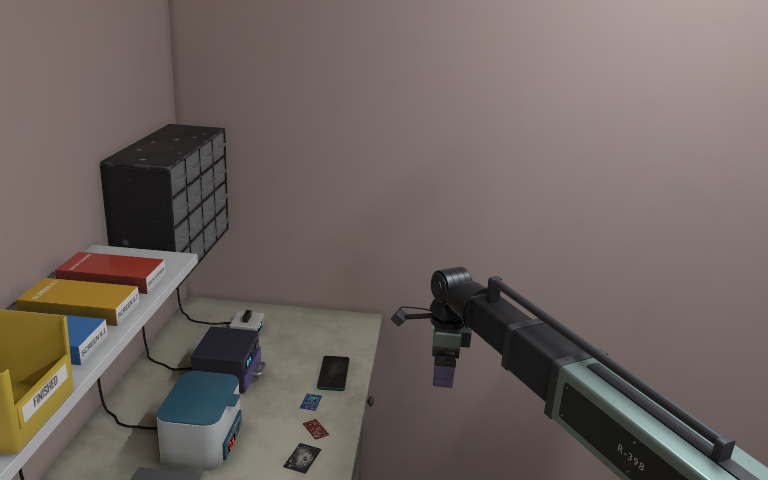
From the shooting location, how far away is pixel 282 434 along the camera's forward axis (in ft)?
4.987

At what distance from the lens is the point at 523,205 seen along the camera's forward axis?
1901 millimetres

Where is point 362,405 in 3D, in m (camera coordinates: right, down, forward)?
(-0.053, 0.405, 1.636)

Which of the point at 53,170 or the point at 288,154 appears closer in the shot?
the point at 53,170

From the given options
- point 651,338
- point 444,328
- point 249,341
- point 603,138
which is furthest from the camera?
point 651,338

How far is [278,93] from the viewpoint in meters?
1.845

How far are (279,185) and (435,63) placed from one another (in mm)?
564

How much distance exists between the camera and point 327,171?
1.916 metres

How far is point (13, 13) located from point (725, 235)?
70.65 inches

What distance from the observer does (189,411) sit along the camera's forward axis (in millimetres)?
1388

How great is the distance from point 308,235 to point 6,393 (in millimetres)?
1216

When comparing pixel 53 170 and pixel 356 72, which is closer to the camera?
pixel 53 170

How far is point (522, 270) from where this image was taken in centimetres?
197.6

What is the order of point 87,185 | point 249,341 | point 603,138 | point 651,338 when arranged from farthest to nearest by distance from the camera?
point 651,338 > point 603,138 > point 249,341 > point 87,185

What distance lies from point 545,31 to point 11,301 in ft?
4.484

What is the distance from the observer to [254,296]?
6.857 feet

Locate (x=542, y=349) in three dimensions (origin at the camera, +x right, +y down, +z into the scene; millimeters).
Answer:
(241, 167, 1018)

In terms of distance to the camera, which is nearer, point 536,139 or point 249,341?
point 249,341

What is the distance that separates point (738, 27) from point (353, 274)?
4.009 feet

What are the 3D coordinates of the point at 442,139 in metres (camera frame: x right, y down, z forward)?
(0.162, -0.278, 1.851)

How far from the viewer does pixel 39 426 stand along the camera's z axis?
2.958 feet

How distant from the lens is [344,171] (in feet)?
6.271

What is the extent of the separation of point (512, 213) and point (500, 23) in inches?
20.54
